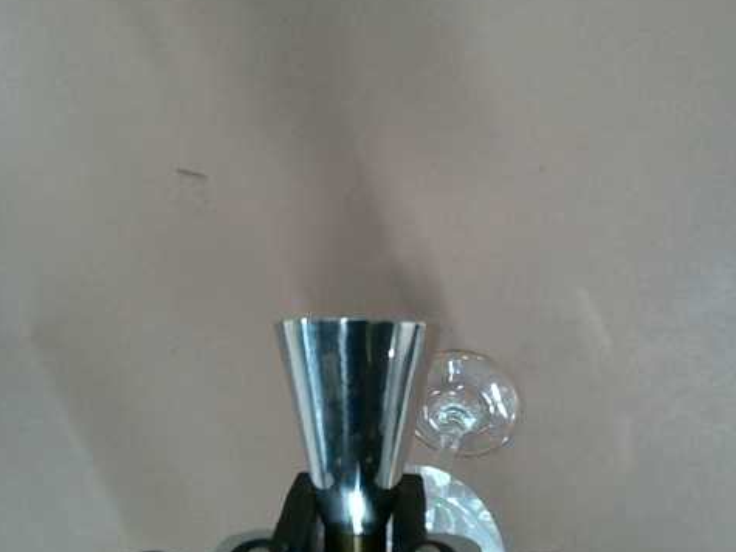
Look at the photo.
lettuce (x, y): lettuce not visible
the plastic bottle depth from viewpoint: no plastic bottle visible
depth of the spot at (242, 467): 0.42 metres
